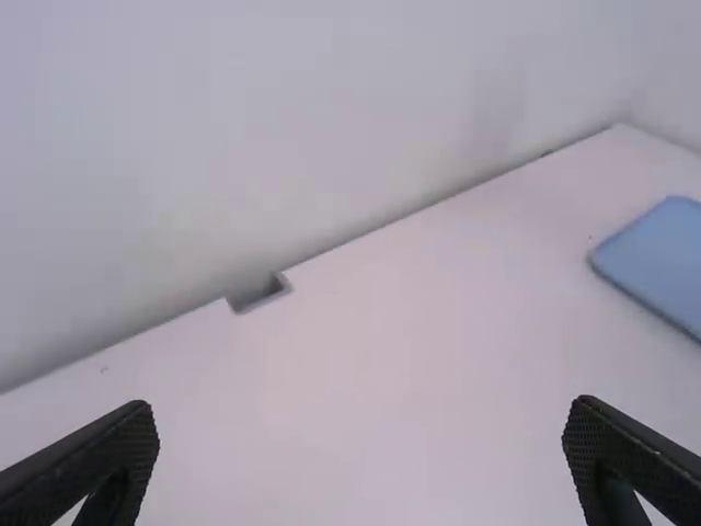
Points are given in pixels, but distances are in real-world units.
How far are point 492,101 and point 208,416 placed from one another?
0.489 m

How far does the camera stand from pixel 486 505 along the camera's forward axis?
32.5cm

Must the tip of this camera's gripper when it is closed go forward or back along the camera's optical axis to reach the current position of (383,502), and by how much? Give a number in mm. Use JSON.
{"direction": "forward", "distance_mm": 226}

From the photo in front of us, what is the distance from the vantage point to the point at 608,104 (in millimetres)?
757

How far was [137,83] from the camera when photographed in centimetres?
29.4

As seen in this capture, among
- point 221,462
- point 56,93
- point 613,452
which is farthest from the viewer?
point 221,462

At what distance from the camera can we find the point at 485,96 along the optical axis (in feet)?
1.751

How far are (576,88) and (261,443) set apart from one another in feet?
2.182

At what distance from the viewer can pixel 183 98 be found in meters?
0.318

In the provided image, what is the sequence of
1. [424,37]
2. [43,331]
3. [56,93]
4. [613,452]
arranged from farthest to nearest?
[424,37] > [43,331] > [56,93] > [613,452]

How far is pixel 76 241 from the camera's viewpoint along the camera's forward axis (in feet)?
1.114

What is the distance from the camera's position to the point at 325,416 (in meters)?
0.364

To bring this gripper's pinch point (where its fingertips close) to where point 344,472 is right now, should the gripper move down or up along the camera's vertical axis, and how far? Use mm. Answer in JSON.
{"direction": "down", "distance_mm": 126}

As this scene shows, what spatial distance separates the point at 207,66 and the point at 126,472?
305mm

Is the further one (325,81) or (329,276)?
(329,276)

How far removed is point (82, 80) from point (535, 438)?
0.435m

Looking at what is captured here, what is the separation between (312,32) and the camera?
0.344 meters

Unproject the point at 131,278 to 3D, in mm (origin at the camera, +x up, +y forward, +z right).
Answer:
(-11, 392, -210)

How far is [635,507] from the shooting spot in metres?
0.080

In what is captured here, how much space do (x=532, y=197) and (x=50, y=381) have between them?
0.615 meters

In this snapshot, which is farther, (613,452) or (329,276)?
(329,276)

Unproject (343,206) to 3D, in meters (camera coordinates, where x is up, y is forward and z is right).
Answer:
(0.071, 0.504, -0.020)

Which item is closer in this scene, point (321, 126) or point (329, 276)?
point (321, 126)

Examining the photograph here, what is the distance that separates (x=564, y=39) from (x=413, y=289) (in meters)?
0.395

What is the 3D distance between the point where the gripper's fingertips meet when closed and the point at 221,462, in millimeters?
284

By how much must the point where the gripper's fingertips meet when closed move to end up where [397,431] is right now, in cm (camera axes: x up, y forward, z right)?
(-10.4, 26.6, 3.1)

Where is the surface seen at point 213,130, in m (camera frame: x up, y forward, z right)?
(0.112, 0.349, -0.121)
